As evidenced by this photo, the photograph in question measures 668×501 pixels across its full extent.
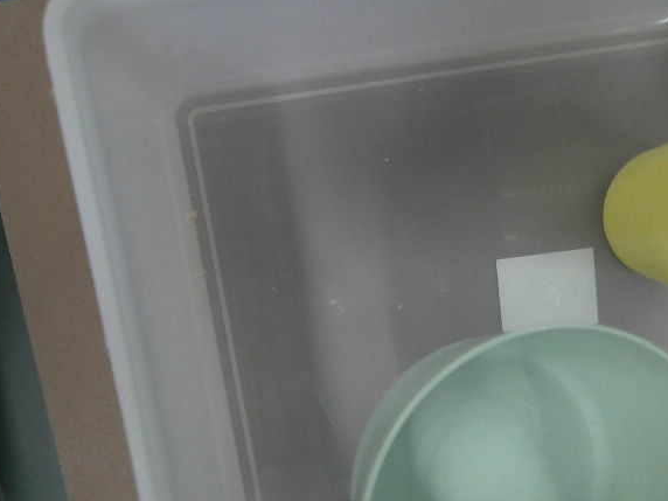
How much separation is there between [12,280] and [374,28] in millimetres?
185

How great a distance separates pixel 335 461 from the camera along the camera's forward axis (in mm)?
244

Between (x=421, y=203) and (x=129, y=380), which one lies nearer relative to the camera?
(x=129, y=380)

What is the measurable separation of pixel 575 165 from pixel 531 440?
0.394ft

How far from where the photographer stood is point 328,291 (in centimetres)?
23.6

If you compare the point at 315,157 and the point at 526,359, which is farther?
the point at 315,157

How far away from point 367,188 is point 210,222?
6.8 cm

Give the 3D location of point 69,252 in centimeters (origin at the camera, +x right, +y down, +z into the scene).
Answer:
(-11.0, 0.1, 22.3)

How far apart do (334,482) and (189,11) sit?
0.655ft

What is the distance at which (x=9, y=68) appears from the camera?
214mm

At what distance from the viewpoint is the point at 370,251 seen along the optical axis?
0.776 feet

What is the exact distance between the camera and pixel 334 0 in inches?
6.77

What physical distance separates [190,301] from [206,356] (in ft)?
0.081

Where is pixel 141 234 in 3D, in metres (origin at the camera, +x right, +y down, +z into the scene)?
(-0.080, -0.007, 0.225)

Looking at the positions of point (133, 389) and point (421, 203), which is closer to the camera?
point (133, 389)

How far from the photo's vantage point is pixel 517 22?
23.5cm

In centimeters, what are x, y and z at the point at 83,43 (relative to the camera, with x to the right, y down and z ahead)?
(-6.2, -5.2, 13.3)

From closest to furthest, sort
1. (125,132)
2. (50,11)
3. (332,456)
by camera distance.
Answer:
(50,11), (125,132), (332,456)

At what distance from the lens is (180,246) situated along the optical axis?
8.96 inches

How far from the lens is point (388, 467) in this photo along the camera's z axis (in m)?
0.194

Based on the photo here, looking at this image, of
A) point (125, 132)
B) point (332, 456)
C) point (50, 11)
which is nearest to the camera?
point (50, 11)

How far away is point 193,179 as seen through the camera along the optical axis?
0.226 metres

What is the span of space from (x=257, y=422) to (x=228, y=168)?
4.36 inches
